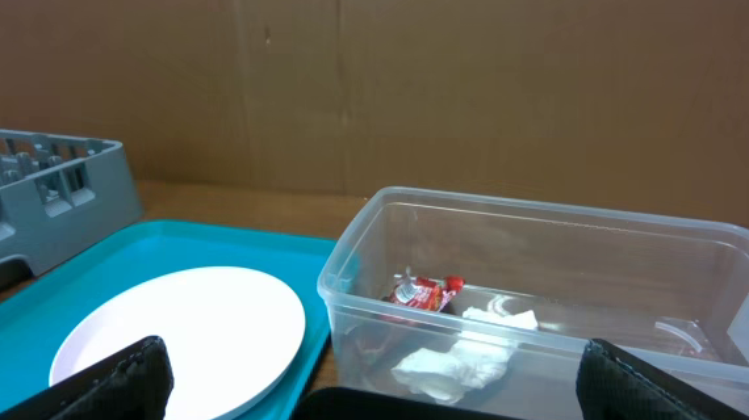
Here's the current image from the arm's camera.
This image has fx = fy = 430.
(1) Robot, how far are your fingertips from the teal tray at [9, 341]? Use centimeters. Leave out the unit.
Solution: 41.2
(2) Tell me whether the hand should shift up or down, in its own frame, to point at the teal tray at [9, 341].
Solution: down
